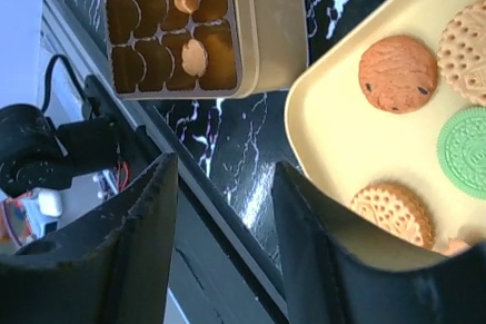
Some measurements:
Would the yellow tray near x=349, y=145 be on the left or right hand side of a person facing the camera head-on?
Left.

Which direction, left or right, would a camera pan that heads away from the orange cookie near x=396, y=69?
Left.

